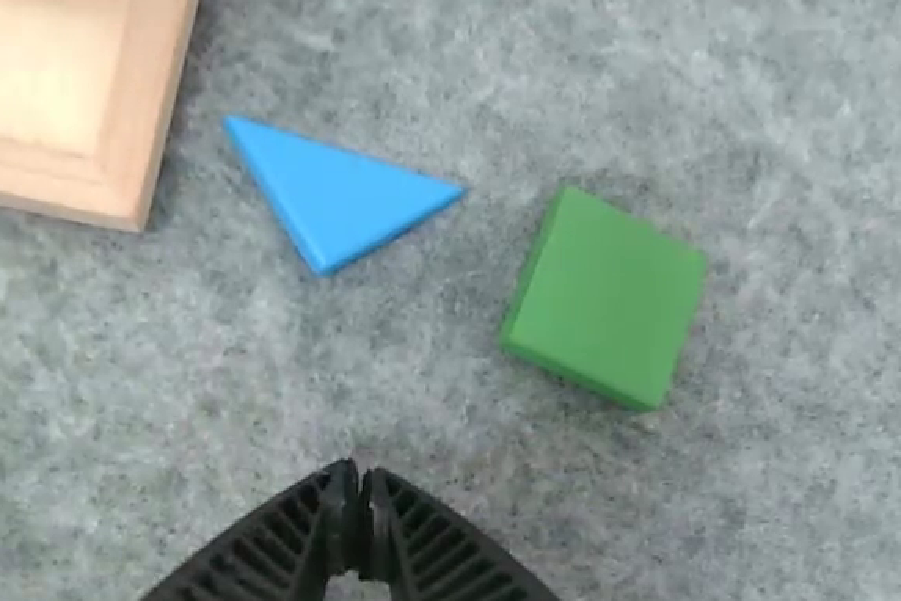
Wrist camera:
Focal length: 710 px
Q: Is the green square seen at (x=606, y=295) more than 9cm wide, edge to edge?
[a] No
[b] Yes
A: a
Q: What distance is the blue triangle seen at (x=336, y=200) from the camera at?
[a] 29.4cm
[b] 63.7cm
[c] 13.5cm
A: c
Q: depth from camera for the green square seen at (x=606, y=295)
[a] 14.3cm
[b] 27.2cm
A: a
Q: Please give distance of the green square seen at (x=606, y=295) from the blue triangle seen at (x=336, y=200).
[a] 1.2cm
[b] 2.7cm
[c] 5.7cm
A: c
